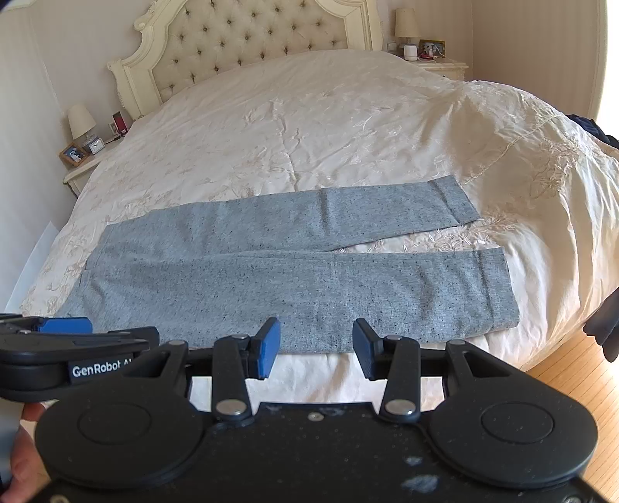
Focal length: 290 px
Question: Which one is more distant from the lens: the spot at pixel (524, 113) or the spot at pixel (211, 118)?
Answer: The spot at pixel (211, 118)

Question: Find how much deeper the spot at pixel (112, 66) is than the spot at pixel (197, 235) in this image.
Answer: 33.9 in

Question: The spot at pixel (130, 145) vs the spot at pixel (349, 103): is the first one nearer the camera? Return a boolean.
Answer: False

Question: How far is the spot at pixel (225, 62) from where the picture was taken?
Answer: 65.2 in

